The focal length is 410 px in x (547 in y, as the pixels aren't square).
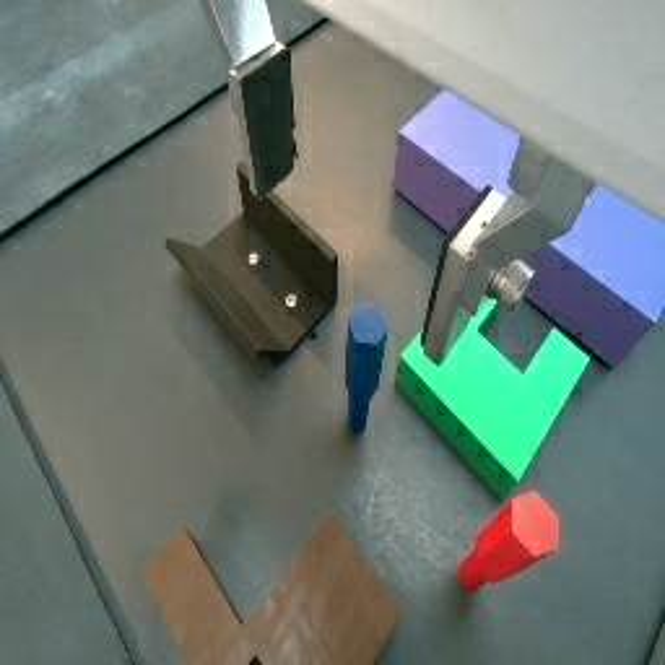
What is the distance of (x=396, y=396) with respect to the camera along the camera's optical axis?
31.7 cm

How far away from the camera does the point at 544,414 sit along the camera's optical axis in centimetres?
27.7

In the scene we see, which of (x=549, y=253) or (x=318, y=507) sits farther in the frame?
(x=549, y=253)

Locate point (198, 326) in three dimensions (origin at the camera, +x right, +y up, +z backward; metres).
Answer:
(-0.108, 0.004, -0.347)

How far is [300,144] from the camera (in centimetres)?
44.8

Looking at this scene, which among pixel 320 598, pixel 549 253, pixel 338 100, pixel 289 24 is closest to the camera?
pixel 320 598

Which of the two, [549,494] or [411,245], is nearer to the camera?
[549,494]

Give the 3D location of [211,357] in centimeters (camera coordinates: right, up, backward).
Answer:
(-9.3, -1.6, -33.3)

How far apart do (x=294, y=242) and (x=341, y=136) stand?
0.525ft

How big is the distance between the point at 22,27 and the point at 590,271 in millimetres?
533

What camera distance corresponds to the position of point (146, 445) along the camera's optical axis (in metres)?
0.30

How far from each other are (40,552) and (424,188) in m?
0.36

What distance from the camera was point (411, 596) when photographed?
0.843 feet

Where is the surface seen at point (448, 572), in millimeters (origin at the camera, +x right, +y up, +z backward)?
(80, -118, -262)

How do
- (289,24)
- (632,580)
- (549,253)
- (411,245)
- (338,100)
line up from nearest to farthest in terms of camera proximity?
(632,580), (549,253), (411,245), (338,100), (289,24)

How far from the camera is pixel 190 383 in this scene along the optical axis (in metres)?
0.32

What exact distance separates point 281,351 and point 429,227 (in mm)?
177

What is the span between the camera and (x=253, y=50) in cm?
14.4

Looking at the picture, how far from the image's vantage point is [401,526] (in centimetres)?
27.6

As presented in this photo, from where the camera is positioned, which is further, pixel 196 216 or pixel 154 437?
pixel 196 216

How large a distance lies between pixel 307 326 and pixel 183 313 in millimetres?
110

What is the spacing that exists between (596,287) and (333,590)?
24.9 centimetres

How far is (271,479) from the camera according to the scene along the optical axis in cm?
29.0
